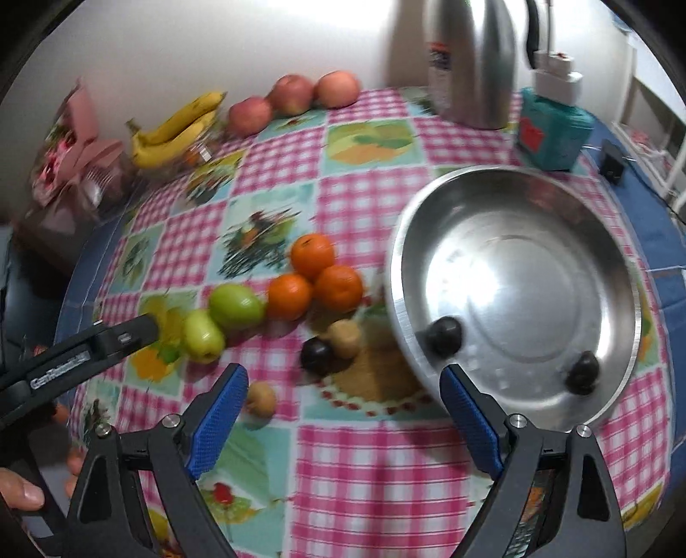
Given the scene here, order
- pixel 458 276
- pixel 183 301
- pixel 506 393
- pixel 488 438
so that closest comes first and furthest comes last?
pixel 488 438 → pixel 506 393 → pixel 458 276 → pixel 183 301

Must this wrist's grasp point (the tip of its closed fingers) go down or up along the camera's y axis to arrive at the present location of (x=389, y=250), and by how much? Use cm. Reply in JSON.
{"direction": "up", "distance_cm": 6.8}

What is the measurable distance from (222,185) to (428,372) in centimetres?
34.9

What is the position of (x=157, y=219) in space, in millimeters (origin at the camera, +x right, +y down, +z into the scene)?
(-303, -125, 343)

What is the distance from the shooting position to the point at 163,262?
11.59 inches

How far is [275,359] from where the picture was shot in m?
0.206

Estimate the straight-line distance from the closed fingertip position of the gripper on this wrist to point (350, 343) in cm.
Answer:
4.8

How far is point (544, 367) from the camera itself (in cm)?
15.2

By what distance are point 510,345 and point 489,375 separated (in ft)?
0.095

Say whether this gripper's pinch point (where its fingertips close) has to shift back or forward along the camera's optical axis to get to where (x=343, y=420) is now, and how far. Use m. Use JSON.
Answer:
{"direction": "forward", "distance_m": 0.045}

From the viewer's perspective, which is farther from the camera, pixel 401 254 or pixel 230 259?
pixel 230 259

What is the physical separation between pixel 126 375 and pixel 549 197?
512 millimetres

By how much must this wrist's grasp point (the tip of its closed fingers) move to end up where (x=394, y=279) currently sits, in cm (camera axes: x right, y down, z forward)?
(3.4, -4.7, 4.6)

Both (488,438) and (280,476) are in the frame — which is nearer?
(488,438)

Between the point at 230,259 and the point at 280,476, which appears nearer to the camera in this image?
the point at 280,476

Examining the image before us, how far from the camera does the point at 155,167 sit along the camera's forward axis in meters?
0.349

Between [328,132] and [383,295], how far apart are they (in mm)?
261

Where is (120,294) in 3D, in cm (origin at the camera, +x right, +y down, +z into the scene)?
(-33.8, -0.1, 29.7)

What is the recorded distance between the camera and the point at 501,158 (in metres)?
0.241

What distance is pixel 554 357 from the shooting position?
0.499 feet

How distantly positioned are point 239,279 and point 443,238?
0.639 ft

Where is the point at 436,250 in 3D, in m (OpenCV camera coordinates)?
(0.079, -0.037, 0.208)

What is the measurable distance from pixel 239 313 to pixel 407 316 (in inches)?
5.04

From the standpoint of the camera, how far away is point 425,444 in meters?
0.153

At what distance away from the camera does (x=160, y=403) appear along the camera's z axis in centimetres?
20.9

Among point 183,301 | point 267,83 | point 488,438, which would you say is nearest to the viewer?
point 488,438

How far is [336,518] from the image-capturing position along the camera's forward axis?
137mm
